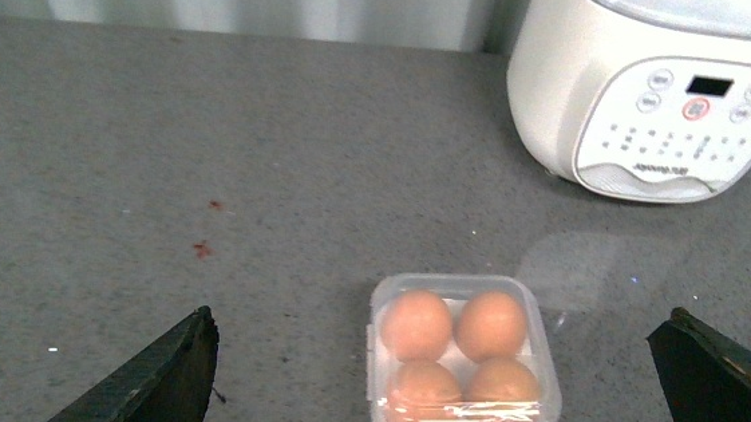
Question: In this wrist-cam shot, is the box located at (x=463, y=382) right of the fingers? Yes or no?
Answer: yes

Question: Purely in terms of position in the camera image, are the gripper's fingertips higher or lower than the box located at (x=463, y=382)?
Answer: In the camera image, the gripper's fingertips appear higher than the box located at (x=463, y=382).

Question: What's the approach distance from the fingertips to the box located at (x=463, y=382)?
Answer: The remaining forward travel before the fingers are even with the box located at (x=463, y=382) is 12.2 centimetres.

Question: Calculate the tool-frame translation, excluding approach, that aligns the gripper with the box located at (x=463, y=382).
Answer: To center the box located at (x=463, y=382) on the tool axis, the gripper moves 3.2 centimetres to the right and 14.7 centimetres down.

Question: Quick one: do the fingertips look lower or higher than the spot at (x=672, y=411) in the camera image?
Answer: The fingertips are higher in the camera image.

